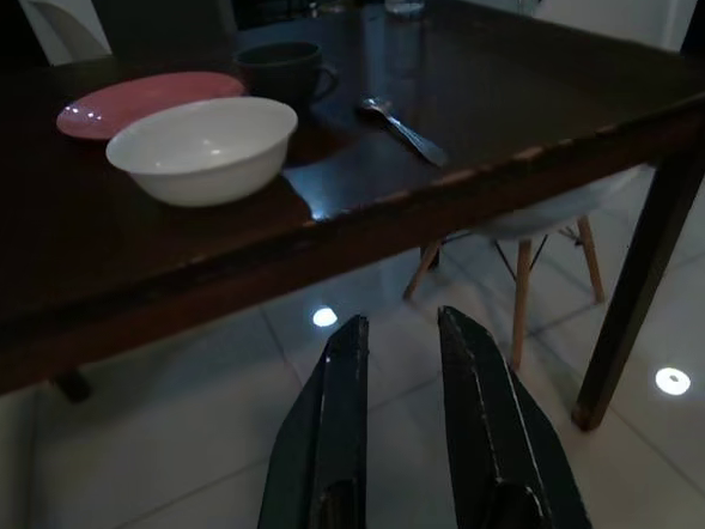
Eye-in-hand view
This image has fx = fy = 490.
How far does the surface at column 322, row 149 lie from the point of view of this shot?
Roughly 0.448 m
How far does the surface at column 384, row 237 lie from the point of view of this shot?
Roughly 0.390 m
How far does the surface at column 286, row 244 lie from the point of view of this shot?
Roughly 0.353 m
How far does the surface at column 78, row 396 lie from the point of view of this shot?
Roughly 1.090 m
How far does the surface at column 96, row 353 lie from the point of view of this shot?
Roughly 0.352 m
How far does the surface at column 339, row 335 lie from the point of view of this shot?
Roughly 0.098 m
